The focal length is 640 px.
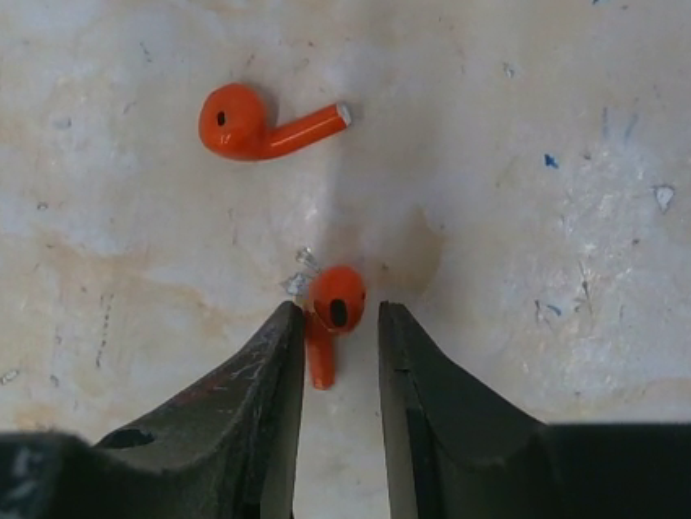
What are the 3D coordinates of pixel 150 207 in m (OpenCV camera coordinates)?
(-0.047, -0.013, 0.154)

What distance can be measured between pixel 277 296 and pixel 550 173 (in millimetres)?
70

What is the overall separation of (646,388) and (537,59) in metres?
0.080

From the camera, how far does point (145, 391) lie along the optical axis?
16.8cm

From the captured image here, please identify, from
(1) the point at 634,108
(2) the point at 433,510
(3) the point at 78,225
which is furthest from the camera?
(3) the point at 78,225

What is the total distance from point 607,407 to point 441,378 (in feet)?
0.244

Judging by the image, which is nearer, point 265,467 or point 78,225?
point 265,467

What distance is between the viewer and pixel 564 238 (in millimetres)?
142

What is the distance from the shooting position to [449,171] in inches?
5.58

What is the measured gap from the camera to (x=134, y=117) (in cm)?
14.9

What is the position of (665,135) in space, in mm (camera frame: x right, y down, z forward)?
(69, -27, 133)

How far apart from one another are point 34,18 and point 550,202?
12.6cm

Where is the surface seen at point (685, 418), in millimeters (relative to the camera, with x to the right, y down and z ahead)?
(80, 38, 150)

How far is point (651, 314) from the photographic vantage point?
0.144m

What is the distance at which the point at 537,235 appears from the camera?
143mm

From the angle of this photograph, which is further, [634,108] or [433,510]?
[634,108]

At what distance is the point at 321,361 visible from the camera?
0.511ft

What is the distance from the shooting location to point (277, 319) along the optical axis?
0.430 ft

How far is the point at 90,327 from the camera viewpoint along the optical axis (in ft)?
0.543

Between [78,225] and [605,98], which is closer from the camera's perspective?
[605,98]

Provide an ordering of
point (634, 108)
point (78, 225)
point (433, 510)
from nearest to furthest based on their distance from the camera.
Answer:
1. point (433, 510)
2. point (634, 108)
3. point (78, 225)

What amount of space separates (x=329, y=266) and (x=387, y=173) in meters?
0.026

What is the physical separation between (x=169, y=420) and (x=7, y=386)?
4.56 inches
